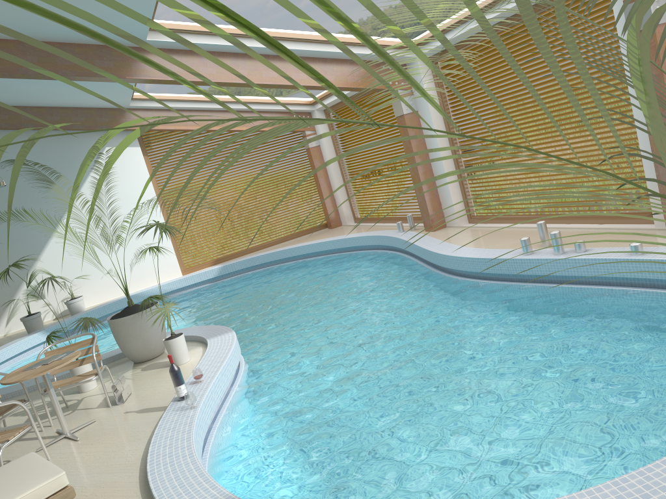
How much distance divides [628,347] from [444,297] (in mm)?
2896

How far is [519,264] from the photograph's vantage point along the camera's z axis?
22.6ft

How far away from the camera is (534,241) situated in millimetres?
7789

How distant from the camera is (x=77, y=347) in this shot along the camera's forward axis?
6177mm

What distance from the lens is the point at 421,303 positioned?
7328 mm

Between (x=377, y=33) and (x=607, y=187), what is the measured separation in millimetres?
8622

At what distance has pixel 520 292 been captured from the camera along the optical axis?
6.67 meters

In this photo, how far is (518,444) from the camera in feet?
12.2

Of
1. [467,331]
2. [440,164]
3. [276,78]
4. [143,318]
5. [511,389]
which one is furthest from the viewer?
[440,164]

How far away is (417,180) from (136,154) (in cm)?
699

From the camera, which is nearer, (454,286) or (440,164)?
(454,286)

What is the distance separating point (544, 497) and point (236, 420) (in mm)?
3013

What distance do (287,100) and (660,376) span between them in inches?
457

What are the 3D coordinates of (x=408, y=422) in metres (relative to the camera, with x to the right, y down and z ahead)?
(0.57, 1.32, 4.41)

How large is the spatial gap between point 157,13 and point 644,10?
23.2 m

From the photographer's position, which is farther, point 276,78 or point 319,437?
point 276,78

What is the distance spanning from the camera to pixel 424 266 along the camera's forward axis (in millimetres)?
9263

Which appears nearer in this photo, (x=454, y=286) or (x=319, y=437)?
(x=319, y=437)

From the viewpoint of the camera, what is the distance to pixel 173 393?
5.78 meters

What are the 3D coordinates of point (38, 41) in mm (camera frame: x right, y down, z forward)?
(-178, -126, 348)

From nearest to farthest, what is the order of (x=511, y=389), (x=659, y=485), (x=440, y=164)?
(x=659, y=485) < (x=511, y=389) < (x=440, y=164)

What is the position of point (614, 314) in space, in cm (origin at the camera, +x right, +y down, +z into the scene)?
(260, 60, 531)

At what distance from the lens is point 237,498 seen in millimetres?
3371
